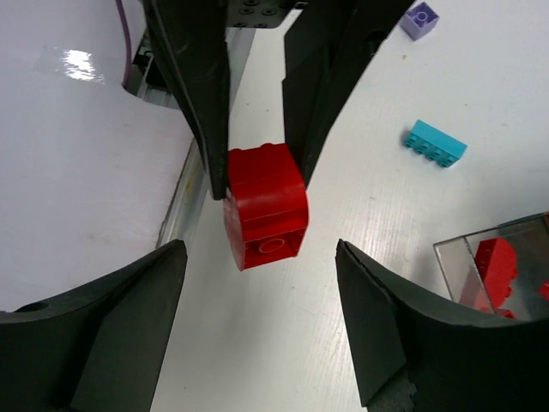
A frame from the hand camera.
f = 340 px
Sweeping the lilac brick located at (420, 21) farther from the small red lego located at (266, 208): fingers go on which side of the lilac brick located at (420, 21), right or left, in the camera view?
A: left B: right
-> A
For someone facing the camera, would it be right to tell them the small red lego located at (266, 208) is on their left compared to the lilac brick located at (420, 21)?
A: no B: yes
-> A
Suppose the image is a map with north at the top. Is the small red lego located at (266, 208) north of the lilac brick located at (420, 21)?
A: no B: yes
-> A
